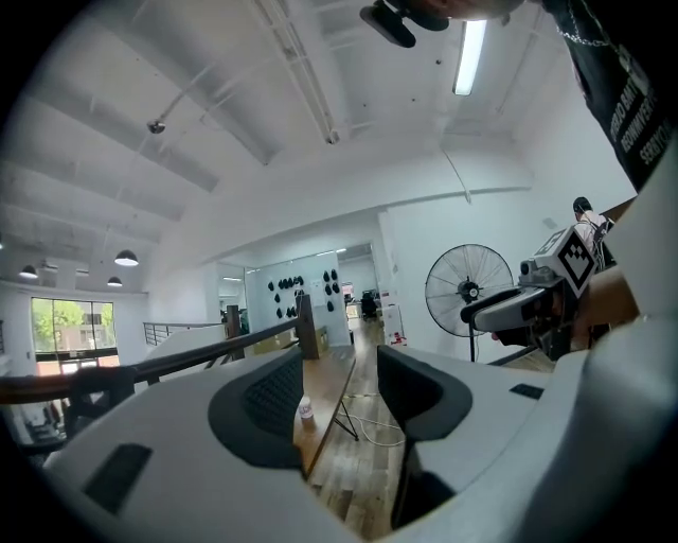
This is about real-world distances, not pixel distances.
How far is it from the spot at column 338, row 343 over to the spot at column 277, row 279? 2.33 m
What's nearer the camera in this picture, the spot at column 447, row 254 or the spot at column 277, row 279? The spot at column 447, row 254
dist the spot at column 456, row 155 to the spot at column 374, row 244? 2.41 m
Could you estimate how far the spot at column 374, row 244 is from the camera? 3.68 m
Looking at this photo, what's the depth of the spot at column 338, row 343? 3.62 m
How far into the scene is the spot at column 456, row 155, counting from the camera? 1.59 m
What is the depth value of the spot at column 356, row 371? 2.23 m
